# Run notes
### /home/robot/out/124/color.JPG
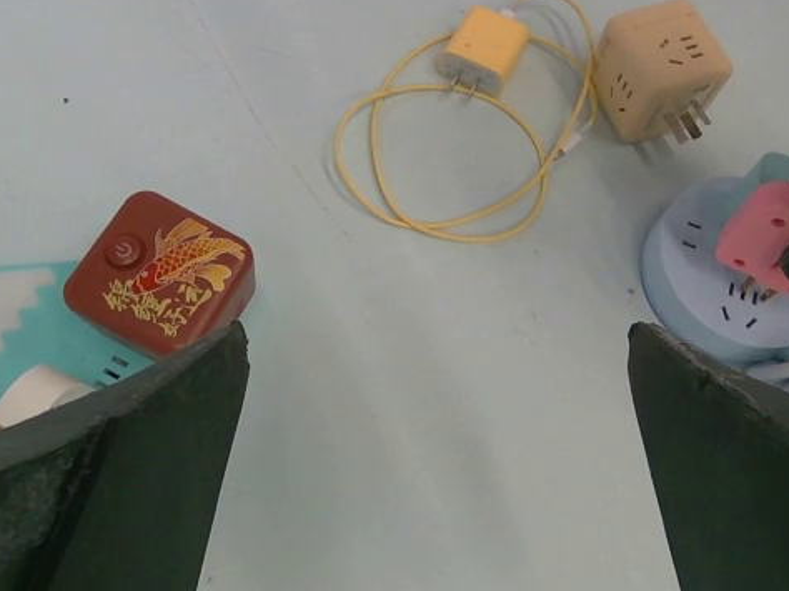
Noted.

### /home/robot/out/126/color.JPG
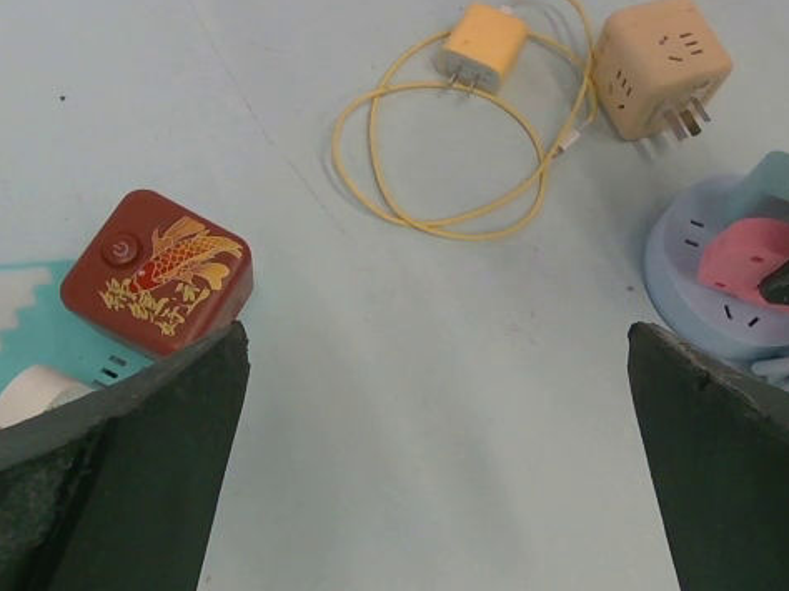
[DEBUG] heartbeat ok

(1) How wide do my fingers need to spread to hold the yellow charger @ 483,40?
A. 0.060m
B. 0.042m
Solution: B. 0.042m
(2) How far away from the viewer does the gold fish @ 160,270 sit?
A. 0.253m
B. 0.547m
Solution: A. 0.253m
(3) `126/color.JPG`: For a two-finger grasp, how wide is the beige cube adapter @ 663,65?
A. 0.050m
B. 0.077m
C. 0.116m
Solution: B. 0.077m
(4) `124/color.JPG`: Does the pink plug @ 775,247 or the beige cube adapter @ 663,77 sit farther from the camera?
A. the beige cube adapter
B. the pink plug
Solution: A. the beige cube adapter
